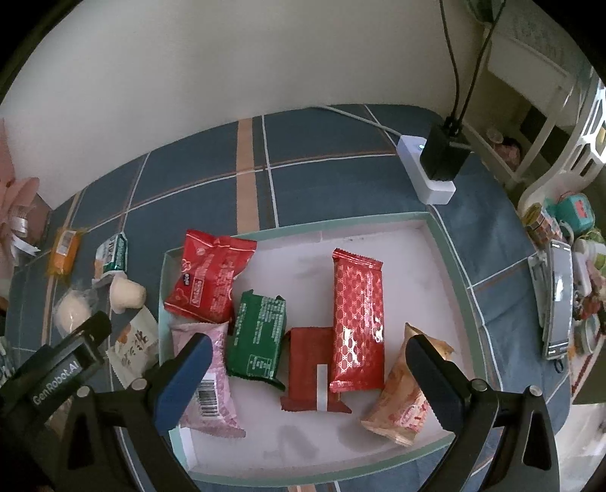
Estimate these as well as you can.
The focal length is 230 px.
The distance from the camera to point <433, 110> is 395 mm.
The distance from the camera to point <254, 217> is 263 mm.
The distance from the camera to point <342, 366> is 168 mm.
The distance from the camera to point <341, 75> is 316 mm.
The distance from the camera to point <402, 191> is 278 mm.
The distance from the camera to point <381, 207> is 267 mm.
